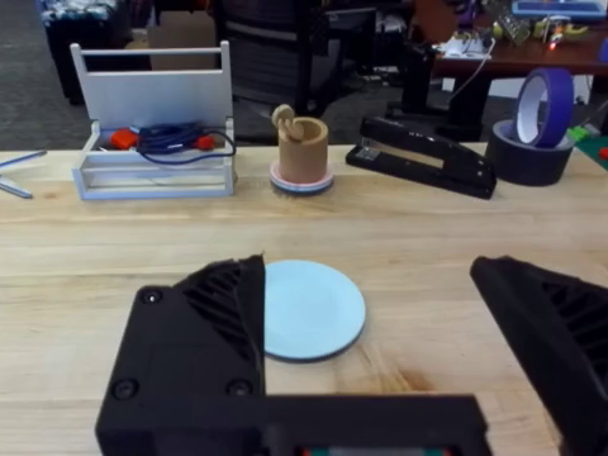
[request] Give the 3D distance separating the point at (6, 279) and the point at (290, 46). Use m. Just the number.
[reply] 1.59
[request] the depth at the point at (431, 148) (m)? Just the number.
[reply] 0.57
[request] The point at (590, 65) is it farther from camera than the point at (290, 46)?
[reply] No
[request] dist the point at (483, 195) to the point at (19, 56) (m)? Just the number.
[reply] 4.47
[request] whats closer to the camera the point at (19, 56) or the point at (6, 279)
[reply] point at (6, 279)
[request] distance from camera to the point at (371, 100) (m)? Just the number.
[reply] 2.90
